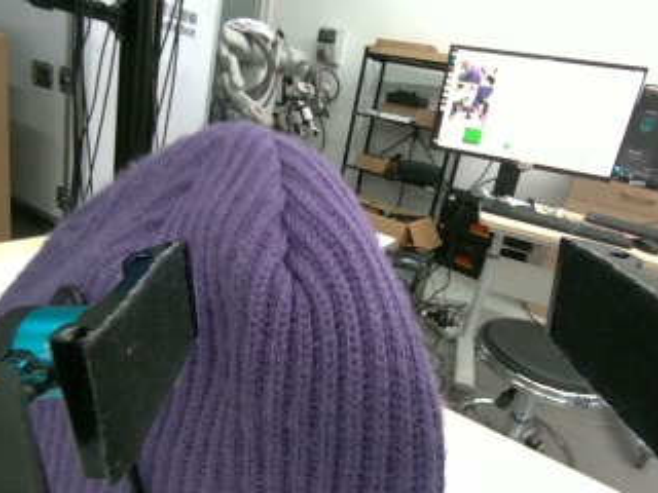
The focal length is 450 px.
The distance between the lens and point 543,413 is 1.61 m.
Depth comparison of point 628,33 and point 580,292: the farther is point 628,33.
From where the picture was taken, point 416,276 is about 1.73 m away.
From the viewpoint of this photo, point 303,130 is 2.99 m away.
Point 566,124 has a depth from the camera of 1.49 m.
